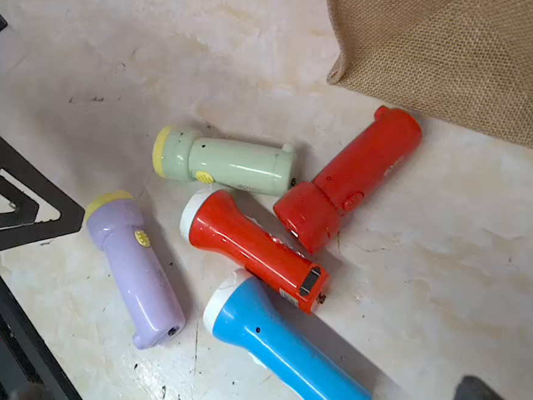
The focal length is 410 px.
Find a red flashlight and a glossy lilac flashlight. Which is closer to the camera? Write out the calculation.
Red flashlight: pixel (310, 209), depth ≈ 29.3 cm
Glossy lilac flashlight: pixel (116, 229), depth ≈ 33.4 cm
Compare the depths: 29.3 < 33.4
Closer: red flashlight
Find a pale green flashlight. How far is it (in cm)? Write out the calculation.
Position in the image: (249, 166)
Edge pixels: (153, 149), (293, 171)
Size in pixels = √((293 - 153)² + (171 - 149)²) = 142 px
Real size ≈ 11.9 cm
Depth = focal length × real size / size in pixels = 410 × 11.9 / 142 = 34.4 cm
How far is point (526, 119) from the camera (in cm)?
29.5
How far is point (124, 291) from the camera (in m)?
0.318
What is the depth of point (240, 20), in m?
0.435
